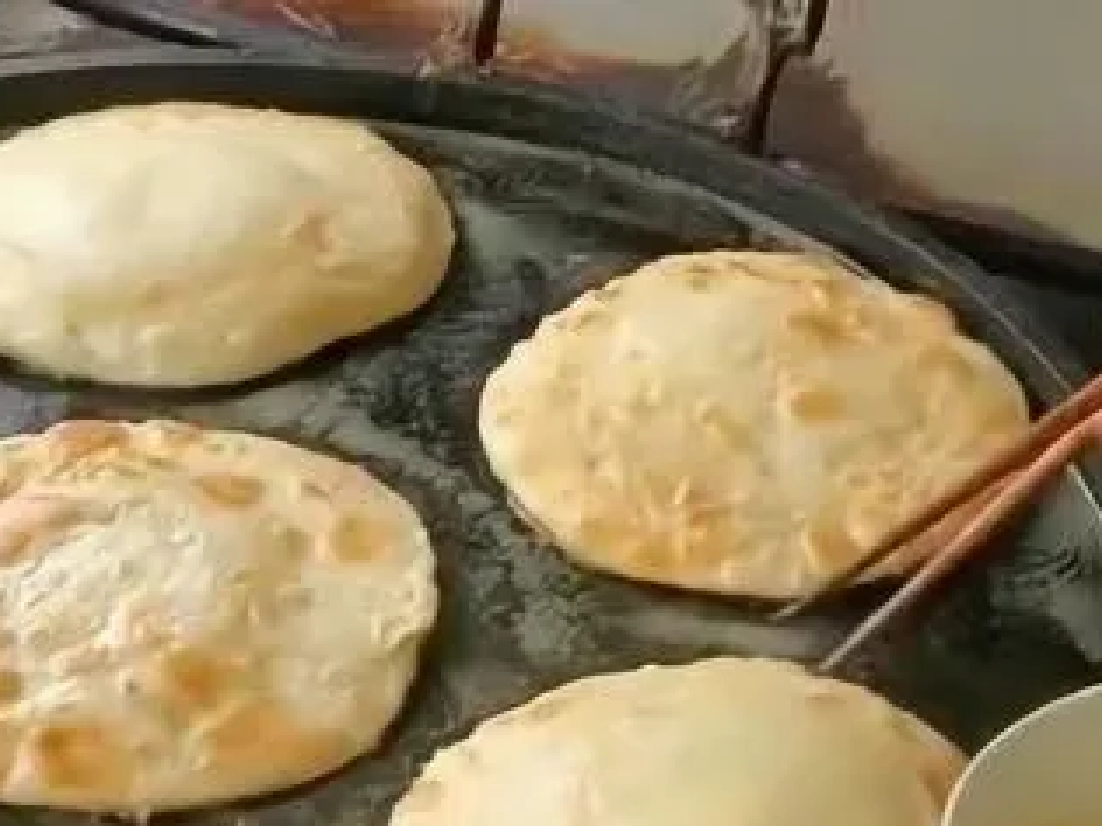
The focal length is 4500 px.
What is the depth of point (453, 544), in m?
1.14
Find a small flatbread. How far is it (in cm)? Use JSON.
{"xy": [180, 243], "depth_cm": 118.6}
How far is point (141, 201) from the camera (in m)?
1.20
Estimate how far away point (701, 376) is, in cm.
117.1
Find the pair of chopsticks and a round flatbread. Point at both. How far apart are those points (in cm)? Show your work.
Pair of chopsticks: pixel (1030, 456), depth: about 109.4 cm
Round flatbread: pixel (739, 421), depth: about 115.9 cm
Offset in the image plane: about 7.1 cm
Depth offset = 115.9 - 109.4 = 6.5 cm
Distance = sqrt(offset in the image plane^2 + depth offset^2) = sqrt(7.1^2 + 6.5^2) = 9.6 cm
